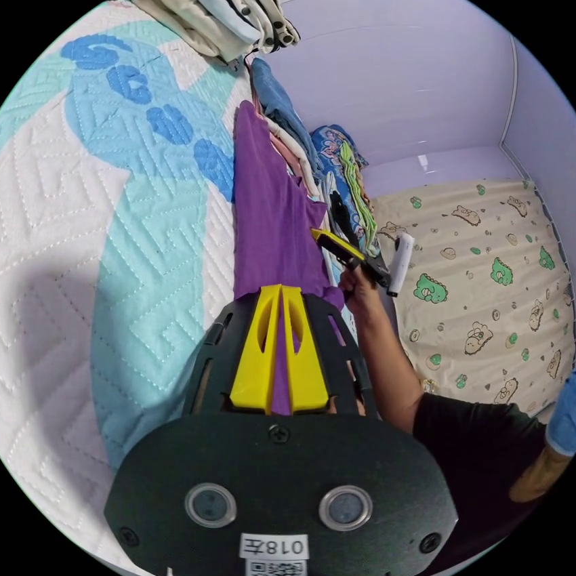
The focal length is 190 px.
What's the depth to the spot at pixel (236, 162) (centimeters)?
~22.2 cm
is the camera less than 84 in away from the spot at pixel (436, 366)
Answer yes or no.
yes
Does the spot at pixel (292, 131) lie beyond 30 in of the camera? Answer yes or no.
no
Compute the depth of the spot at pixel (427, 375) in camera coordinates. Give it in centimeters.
~113.6 cm
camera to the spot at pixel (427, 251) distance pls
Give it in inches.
~51.2 in
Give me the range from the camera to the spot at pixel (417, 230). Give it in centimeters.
~137.7 cm
